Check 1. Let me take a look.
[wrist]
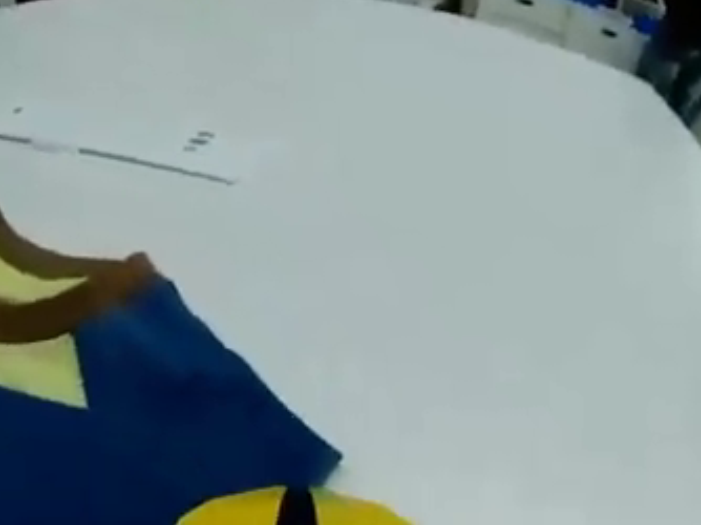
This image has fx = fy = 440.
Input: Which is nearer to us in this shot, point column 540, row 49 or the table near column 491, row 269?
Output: the table near column 491, row 269
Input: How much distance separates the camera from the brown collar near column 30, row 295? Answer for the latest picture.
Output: ~159mm
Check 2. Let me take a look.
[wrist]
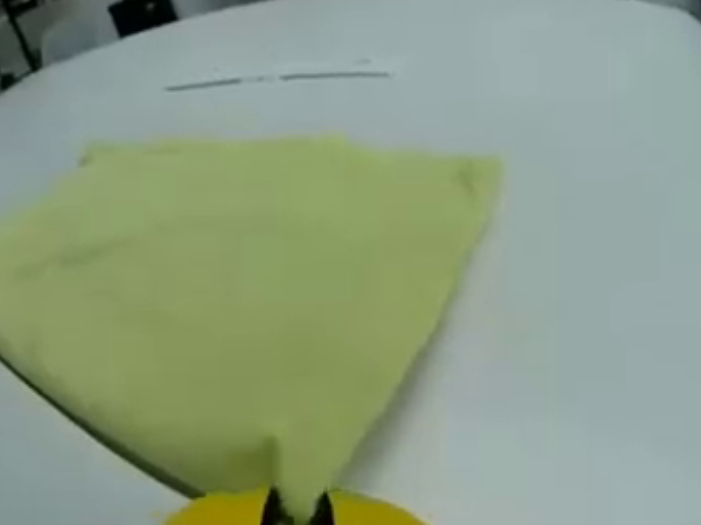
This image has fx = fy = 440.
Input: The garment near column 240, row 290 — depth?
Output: ~180mm
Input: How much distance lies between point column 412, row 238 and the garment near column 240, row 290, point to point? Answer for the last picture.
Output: ~76mm
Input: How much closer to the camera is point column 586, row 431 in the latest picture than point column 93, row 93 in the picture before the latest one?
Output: 197mm
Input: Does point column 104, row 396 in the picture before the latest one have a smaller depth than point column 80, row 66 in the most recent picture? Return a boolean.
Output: true
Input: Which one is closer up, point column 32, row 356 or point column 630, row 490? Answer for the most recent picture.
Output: point column 630, row 490
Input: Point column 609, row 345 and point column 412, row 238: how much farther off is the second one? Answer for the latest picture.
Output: ~44mm
